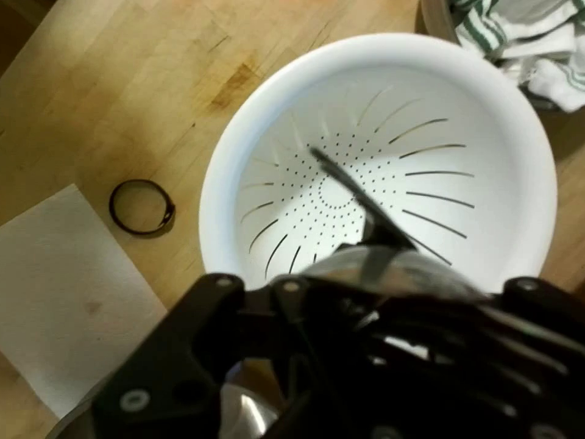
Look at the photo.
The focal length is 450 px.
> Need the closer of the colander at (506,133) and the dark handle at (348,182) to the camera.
The colander is closer.
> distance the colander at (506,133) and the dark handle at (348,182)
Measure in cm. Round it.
17 cm
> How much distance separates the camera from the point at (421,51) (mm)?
The camera is 300 mm from the point at (421,51).
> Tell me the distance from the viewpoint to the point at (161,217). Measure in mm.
The depth is 461 mm.
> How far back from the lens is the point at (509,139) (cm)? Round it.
Close to 34 cm.
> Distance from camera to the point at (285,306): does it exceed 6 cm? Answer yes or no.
yes
